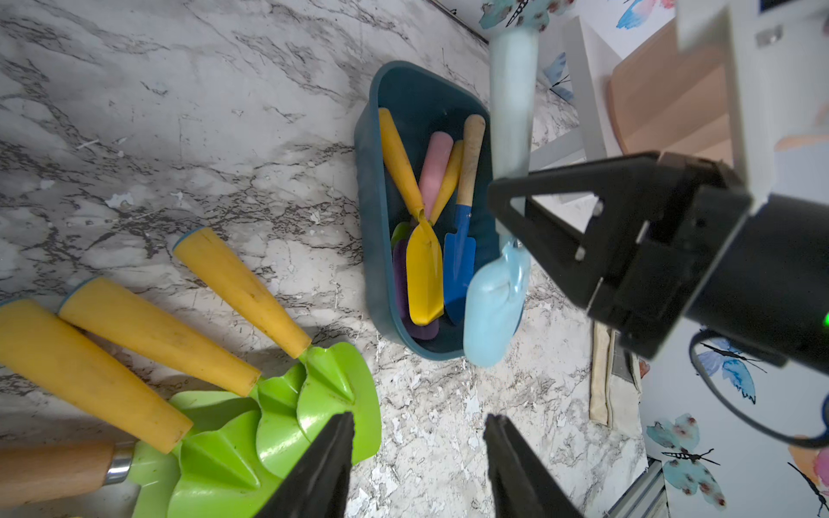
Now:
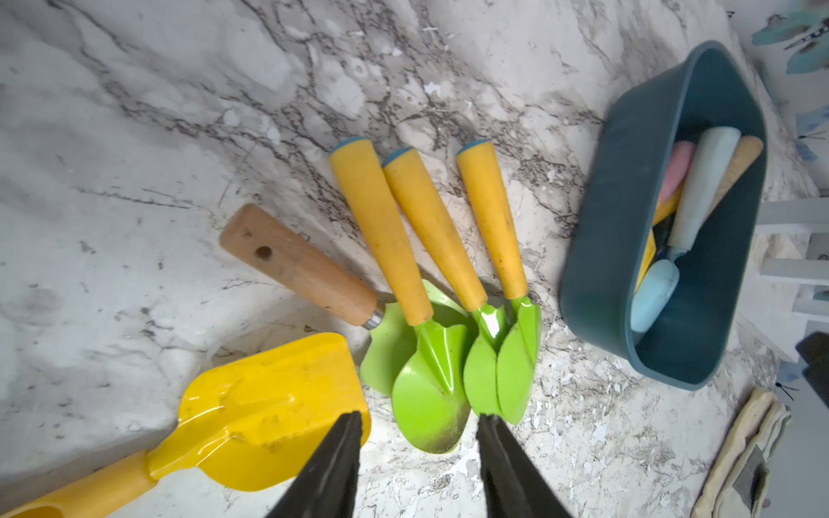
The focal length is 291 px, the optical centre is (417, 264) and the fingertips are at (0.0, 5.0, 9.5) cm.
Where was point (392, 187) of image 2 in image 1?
[80, 327]
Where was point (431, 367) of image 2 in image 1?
[213, 476]
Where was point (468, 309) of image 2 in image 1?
[242, 395]
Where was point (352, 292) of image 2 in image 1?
[56, 468]
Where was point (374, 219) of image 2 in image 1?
[56, 378]
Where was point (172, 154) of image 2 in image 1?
out of view
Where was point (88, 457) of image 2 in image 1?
out of view
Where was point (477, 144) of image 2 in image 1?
[187, 237]
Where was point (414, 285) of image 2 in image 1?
[147, 415]
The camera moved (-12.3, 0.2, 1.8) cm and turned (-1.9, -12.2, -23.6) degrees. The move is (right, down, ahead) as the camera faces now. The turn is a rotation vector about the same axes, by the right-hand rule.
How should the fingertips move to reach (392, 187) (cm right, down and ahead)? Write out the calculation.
In image 1: (80, 327)
Lens distortion: small
Corrected for the turn = (80, 327) rotated by (1.9, 12.2, 23.6) degrees = (201, 203)
Disparity in x = 201 - 392 = -191 px
Pixels from centre = 201 - 417 = -216 px
Depth = (focal length · move right - pixels from centre · move ahead) / disparity = (291 · (-12.3) - (-216) · 1.8) / (-191) = (-3579.3 - (-388.8)) / (-191) = -3190.5 / (-191) = 16.7 cm
Right of the camera ≈ -1.4 cm
Down from the camera ≈ -4.1 cm
From the fingertips = (right, down, depth) - fingertips = (-1.4, -4.1, 16.7) - (0.0, 5.0, 9.5) = (-1.4, -9.1, 7.2) cm
Between the fingers? no
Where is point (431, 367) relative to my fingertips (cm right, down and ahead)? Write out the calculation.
In image 1: (213, 476)
Lens distortion: small
Corrected for the turn = (213, 476) rotated by (1.9, 12.2, 23.6) degrees = (243, 363)
Disparity in x = 243 - 431 = -188 px
Pixels from centre = 243 - 417 = -174 px
Depth = (focal length · move right - pixels from centre · move ahead) / disparity = (291 · (-12.3) - (-174) · 1.8) / (-188) = (-3579.3 - (-313.2)) / (-188) = -3266.1 / (-188) = 17.4 cm
Right of the camera ≈ 0.8 cm
Down from the camera ≈ 5.8 cm
From the fingertips = (right, down, depth) - fingertips = (0.8, 5.8, 17.4) - (0.0, 5.0, 9.5) = (0.8, 0.8, 7.9) cm
Between the fingers? no
